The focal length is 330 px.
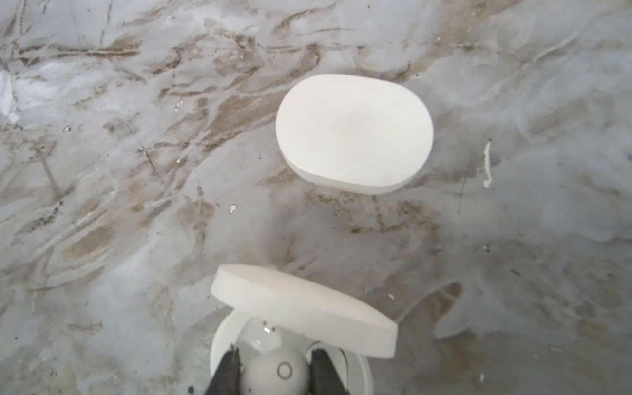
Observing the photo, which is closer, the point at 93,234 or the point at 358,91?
the point at 358,91

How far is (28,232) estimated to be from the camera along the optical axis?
0.152 m

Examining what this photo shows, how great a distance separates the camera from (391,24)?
0.526 ft

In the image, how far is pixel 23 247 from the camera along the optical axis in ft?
0.493

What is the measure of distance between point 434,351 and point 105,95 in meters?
0.193

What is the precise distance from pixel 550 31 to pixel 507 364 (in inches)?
5.20

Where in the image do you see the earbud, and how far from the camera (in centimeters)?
[278, 381], 8.4 centimeters

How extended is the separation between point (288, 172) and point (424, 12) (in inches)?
3.80

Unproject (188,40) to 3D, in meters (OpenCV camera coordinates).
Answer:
(-0.068, -0.079, 0.165)

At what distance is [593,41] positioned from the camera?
154 millimetres

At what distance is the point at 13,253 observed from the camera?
0.150 metres

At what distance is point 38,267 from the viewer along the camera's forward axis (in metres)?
0.148

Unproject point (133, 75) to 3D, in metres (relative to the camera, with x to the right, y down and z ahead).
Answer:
(-0.099, -0.062, 0.163)

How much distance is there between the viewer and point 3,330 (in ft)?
0.473

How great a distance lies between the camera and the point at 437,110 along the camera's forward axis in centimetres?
15.2

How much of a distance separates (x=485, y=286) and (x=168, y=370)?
0.442ft

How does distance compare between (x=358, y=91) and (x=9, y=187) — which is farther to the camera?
(x=9, y=187)
